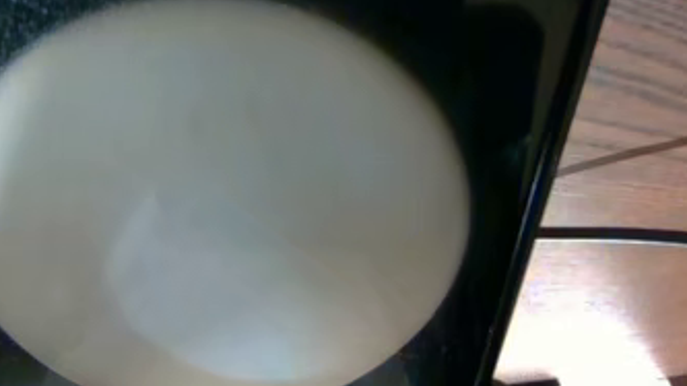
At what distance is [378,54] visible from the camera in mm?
68

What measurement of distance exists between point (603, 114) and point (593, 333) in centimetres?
30.0

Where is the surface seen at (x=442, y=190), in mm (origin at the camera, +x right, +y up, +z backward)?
(10, 0, -76)

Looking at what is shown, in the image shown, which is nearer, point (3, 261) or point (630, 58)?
point (3, 261)

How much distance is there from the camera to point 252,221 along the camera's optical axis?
2.89 inches

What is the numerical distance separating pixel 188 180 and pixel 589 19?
4.3 cm

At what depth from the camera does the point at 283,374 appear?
8.4cm

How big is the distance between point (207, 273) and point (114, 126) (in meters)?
0.02

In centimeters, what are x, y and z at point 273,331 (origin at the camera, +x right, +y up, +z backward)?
(-0.9, -1.6, -8.0)

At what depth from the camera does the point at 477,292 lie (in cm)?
8.4

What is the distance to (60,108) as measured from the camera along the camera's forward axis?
63mm

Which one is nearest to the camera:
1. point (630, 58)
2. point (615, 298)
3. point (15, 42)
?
point (15, 42)

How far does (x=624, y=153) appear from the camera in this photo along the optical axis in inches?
8.18

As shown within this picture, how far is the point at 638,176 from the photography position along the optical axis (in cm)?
22.6

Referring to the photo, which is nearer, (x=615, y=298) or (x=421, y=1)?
(x=421, y=1)

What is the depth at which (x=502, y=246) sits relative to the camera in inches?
3.22

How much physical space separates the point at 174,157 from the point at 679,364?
0.74 m

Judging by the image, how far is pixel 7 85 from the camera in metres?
0.06

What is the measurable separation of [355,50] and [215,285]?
31 mm

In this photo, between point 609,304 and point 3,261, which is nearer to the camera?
point 3,261

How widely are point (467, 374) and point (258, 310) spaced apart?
0.03 m

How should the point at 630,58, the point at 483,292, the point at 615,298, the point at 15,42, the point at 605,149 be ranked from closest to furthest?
the point at 15,42
the point at 483,292
the point at 630,58
the point at 605,149
the point at 615,298

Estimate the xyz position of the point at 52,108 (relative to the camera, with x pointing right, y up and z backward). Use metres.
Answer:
(-0.029, 0.009, -0.063)
